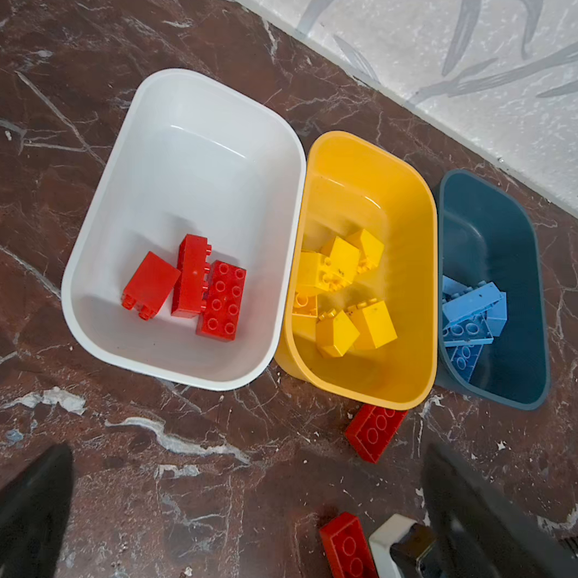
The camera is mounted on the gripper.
(1) Would the red lego at (x=148, y=288) have to move leftward in the picture to reach its centre?
1. yes
2. no
Solution: 2
(2) To tow the red lego at (x=148, y=288) further from the centre of the photo, which side of it should the rope be tied to, left or right?
1. left
2. right
Solution: 1
